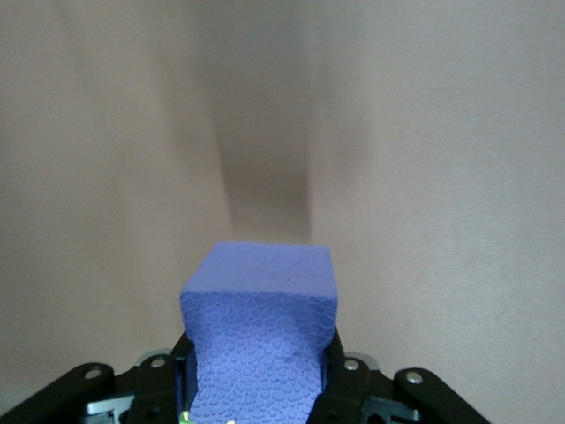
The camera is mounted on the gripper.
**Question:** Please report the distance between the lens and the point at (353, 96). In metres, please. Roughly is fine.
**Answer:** Approximately 0.23 metres.

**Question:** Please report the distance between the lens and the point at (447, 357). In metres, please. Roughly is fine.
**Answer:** Approximately 0.26 metres.

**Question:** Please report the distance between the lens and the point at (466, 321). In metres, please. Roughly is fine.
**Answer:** Approximately 0.25 metres.

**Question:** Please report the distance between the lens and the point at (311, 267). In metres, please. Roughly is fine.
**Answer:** Approximately 0.15 metres.

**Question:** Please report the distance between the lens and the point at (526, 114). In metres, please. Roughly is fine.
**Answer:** Approximately 0.20 metres.

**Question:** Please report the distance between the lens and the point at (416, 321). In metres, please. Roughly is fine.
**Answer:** Approximately 0.26 metres.

